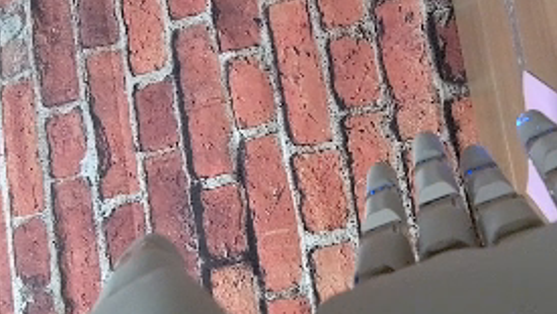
[request] Find the depth of the spot at pixel (47, 240). Answer in a sentence.
[reply] The distance between the lens and the spot at pixel (47, 240) is 67.7 cm.
[request] Judging from the image, how far is the spot at pixel (375, 45) from the spot at pixel (195, 57)? Answer in a sentence.
[reply] The distance from the spot at pixel (375, 45) to the spot at pixel (195, 57) is 24.0 cm.
[request] Is the spot at pixel (531, 80) more in the foreground than the spot at pixel (278, 278)?
[reply] Yes.
[request] What's the z-distance of the spot at pixel (375, 45) from the camera? Answer in a sentence.
[reply] In camera coordinates, the spot at pixel (375, 45) has a depth of 55.3 cm.
[request] What is the depth value of the spot at pixel (195, 57)? Answer in a sentence.
[reply] From the viewpoint of this photo, the spot at pixel (195, 57) is 62.5 cm away.
[request] Is the spot at pixel (41, 246) less than 100 cm out from the lens?
[reply] Yes.
